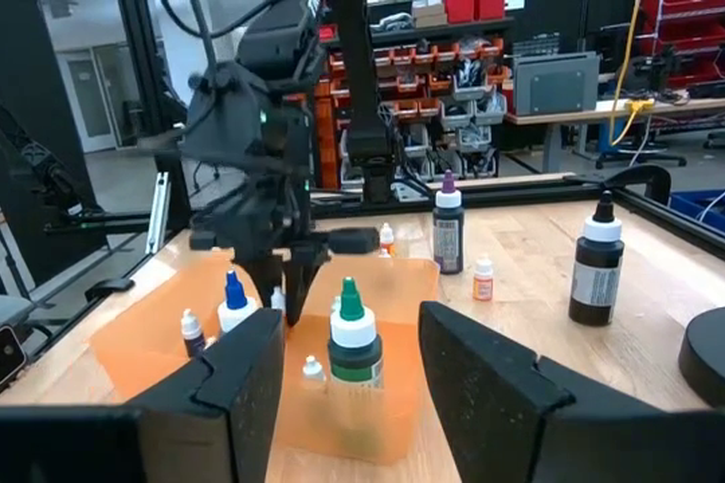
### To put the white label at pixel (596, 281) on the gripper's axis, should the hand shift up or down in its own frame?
down

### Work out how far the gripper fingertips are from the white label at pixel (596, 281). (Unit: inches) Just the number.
14.1

